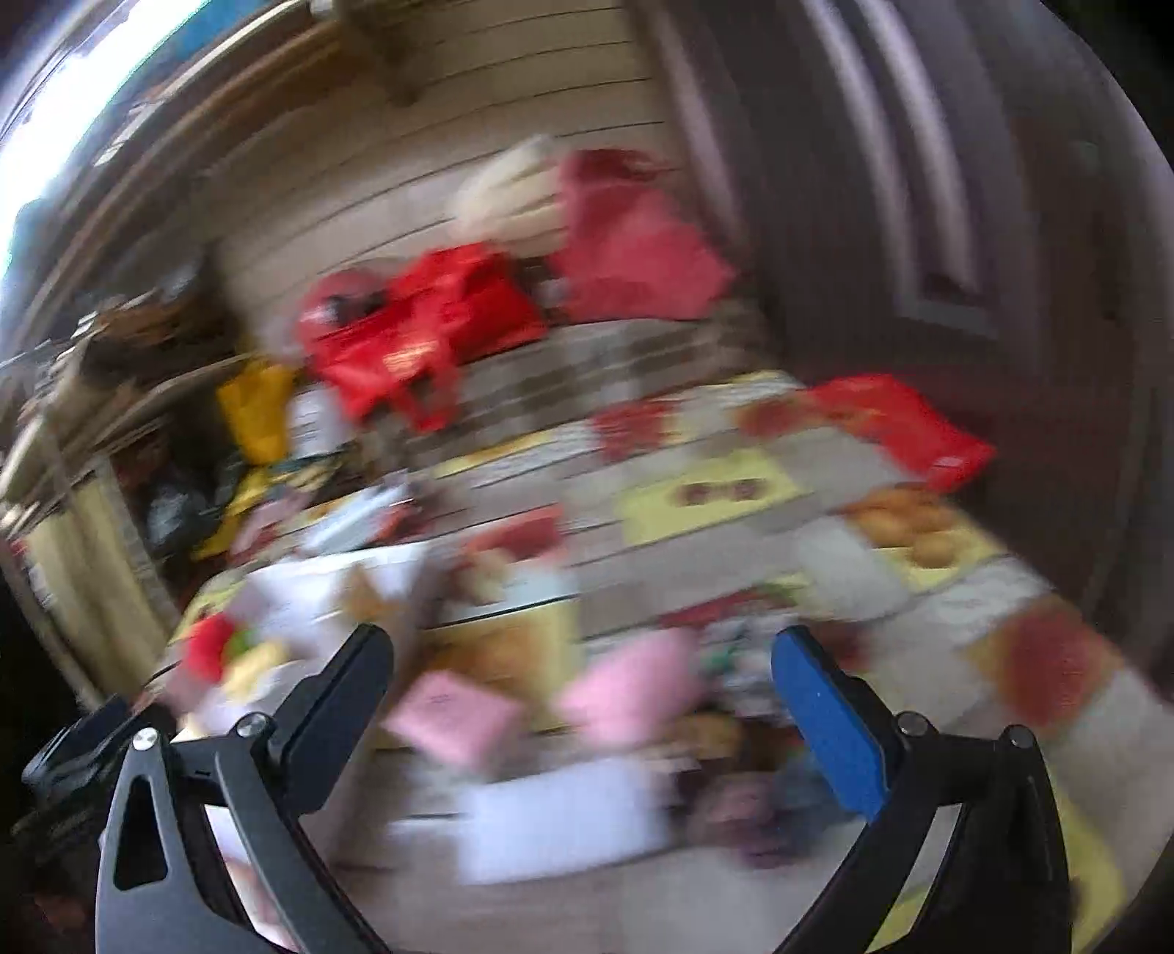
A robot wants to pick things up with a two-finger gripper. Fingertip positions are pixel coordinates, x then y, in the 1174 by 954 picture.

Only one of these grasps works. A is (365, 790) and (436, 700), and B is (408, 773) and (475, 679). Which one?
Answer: B

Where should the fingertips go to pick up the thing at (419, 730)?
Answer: [[429, 780], [495, 691]]

